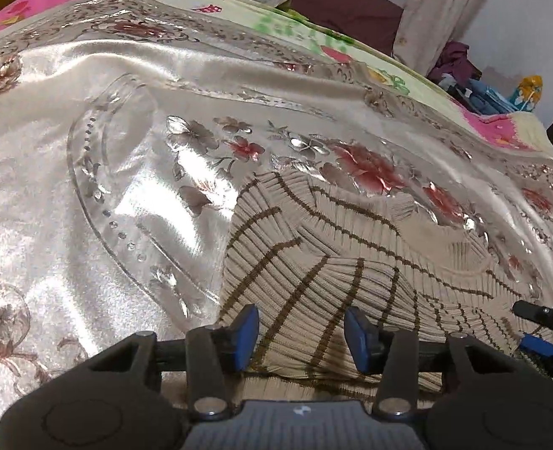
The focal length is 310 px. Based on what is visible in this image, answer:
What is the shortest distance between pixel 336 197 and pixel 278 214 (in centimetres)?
6.7

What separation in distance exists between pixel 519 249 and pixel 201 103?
1.706ft

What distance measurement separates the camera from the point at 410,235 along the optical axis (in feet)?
0.931

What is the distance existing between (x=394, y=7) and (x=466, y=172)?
1601 millimetres

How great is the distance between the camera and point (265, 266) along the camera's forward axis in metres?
0.195

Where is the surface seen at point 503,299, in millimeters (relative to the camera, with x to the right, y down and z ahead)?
(256, 82, 280)

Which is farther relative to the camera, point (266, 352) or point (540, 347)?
point (540, 347)

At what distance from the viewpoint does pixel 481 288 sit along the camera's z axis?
27.7 cm

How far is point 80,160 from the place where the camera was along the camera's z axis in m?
0.196

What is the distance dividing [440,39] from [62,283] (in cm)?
201.5

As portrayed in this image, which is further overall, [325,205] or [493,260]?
[493,260]

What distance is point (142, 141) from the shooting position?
0.763 feet

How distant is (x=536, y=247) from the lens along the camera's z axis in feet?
1.433

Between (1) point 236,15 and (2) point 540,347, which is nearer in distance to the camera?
(2) point 540,347

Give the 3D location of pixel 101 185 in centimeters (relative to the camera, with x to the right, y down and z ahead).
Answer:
(-12.2, -2.8, 19.2)

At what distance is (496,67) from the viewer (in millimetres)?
1459

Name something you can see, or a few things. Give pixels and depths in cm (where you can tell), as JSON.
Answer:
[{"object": "striped sweater", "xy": [342, 259]}, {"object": "shiny flowered bedspread", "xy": [90, 208], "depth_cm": 17.7}]

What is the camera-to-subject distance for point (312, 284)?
0.191 meters
